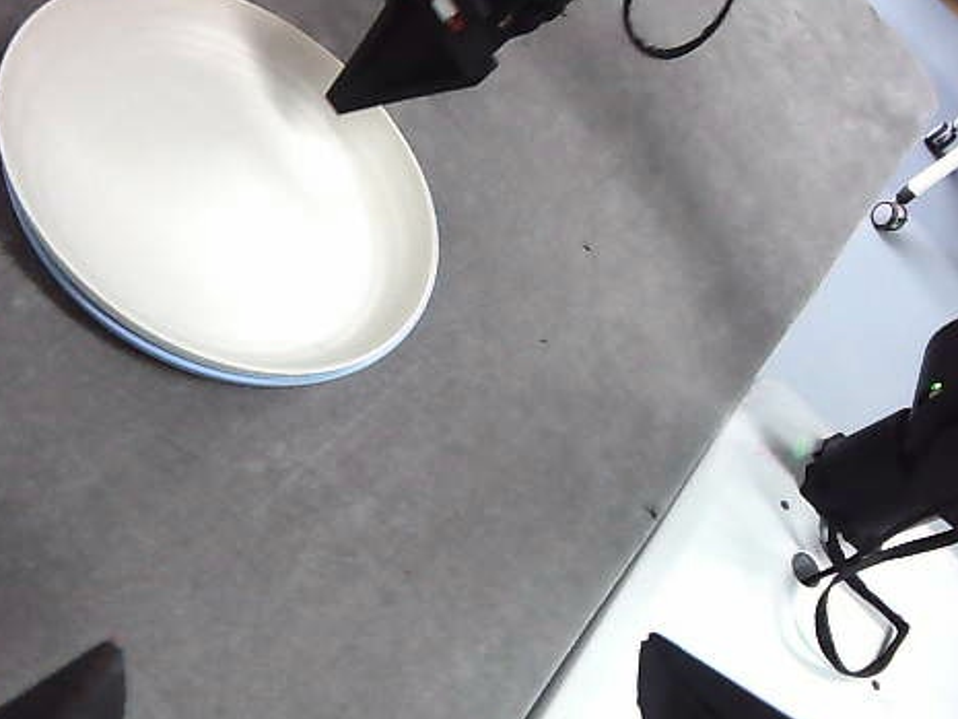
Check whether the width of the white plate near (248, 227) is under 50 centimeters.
Yes
